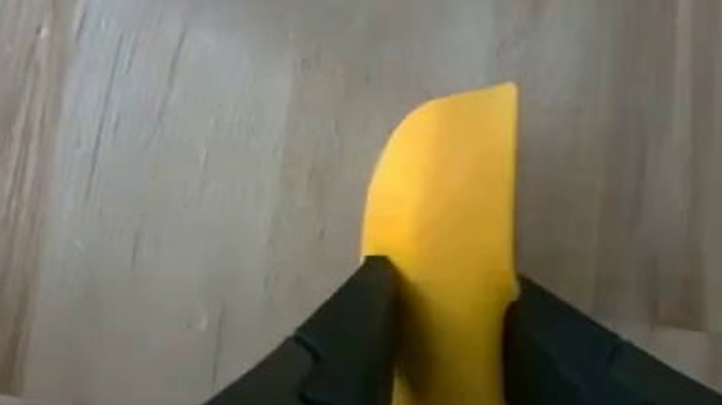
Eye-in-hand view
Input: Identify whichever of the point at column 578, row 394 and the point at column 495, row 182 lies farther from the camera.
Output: the point at column 495, row 182
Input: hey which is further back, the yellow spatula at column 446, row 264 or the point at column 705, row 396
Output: the yellow spatula at column 446, row 264
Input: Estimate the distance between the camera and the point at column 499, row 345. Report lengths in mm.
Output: 88 mm
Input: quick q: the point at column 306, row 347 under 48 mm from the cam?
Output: nope
